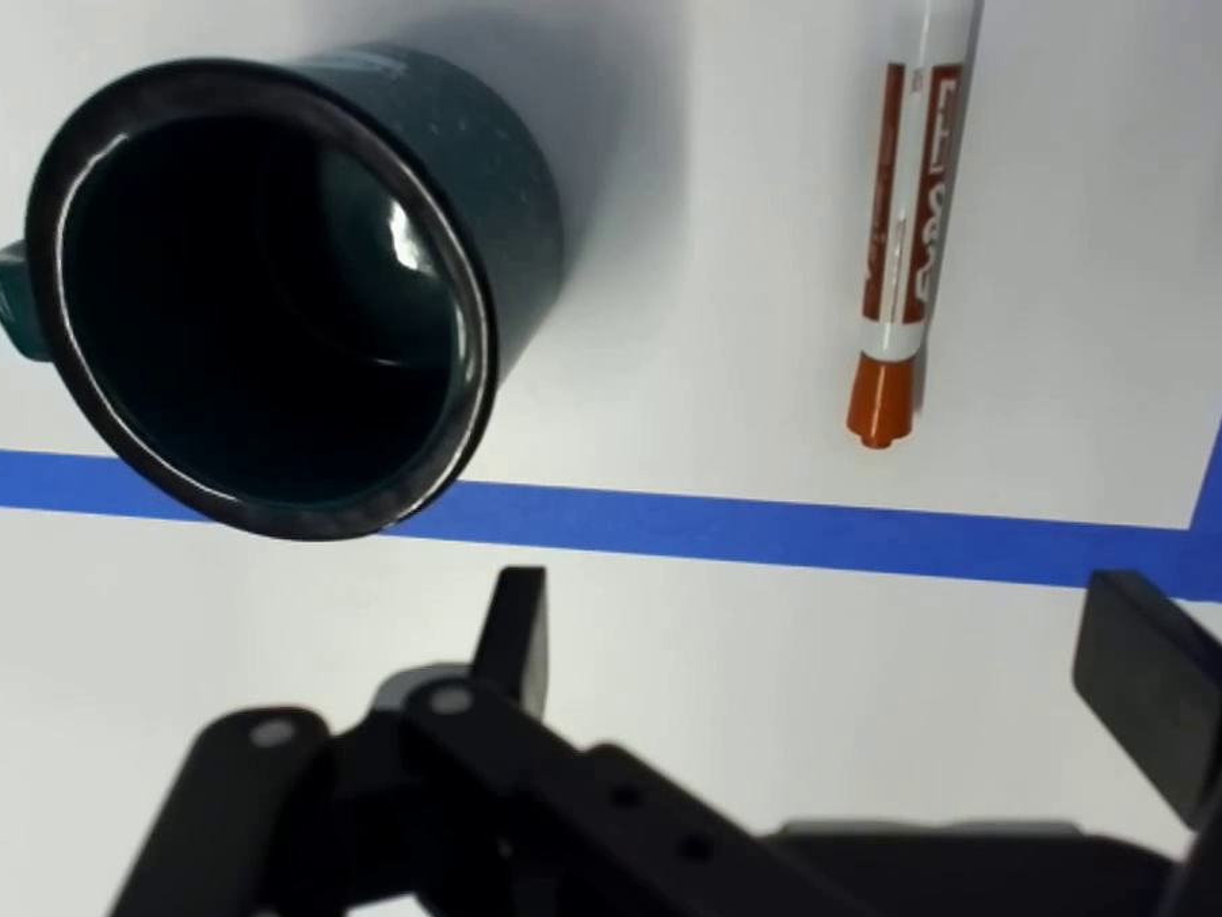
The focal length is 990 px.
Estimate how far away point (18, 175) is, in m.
0.295
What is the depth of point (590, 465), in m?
0.317
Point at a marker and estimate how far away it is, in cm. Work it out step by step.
Location: (909, 216)
Endpoints: (869, 216), (944, 227)
Apparent span = sqrt((944 - 869)**2 + (227 - 216)**2) = 76 px
Physical span ~ 1.9 cm
Depth = focal length * physical span / apparent span = 990 * 1.9 / 76 = 24.8 cm
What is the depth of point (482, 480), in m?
0.325
